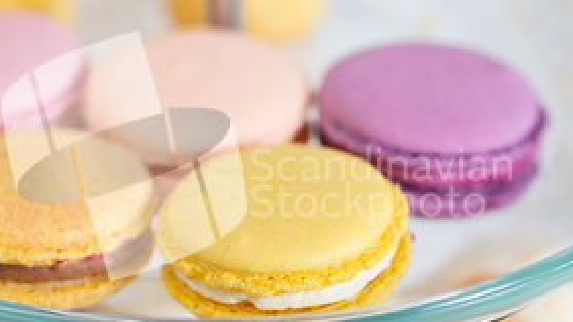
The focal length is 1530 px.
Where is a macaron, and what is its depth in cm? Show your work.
Position in the image: (284, 235)
Edges: (155, 241), (404, 227)
Size in pixels = sqrt((404 - 155)^2 + (241 - 227)^2) = 249 px
Real size: about 4.2 cm
Distance = focal length * real size / size in pixels = 1530 * 4.2 / 249 = 25.8 cm
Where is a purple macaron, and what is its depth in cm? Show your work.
Position in the image: (437, 125)
Edges: (323, 82), (537, 164)
Size in pixels = sqrt((537 - 323)^2 + (164 - 82)^2) = 229 px
Real size: about 4.3 cm
Distance = focal length * real size / size in pixels = 1530 * 4.3 / 229 = 28.7 cm
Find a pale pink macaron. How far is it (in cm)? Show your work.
Position in the image: (202, 84)
Edges: (84, 88), (306, 86)
Size in pixels = sqrt((306 - 84)^2 + (88 - 86)^2) = 222 px
Real size: about 4.2 cm
Distance = focal length * real size / size in pixels = 1530 * 4.2 / 222 = 28.9 cm
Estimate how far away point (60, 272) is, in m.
0.258
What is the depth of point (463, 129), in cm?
28.4
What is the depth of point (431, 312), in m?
0.237
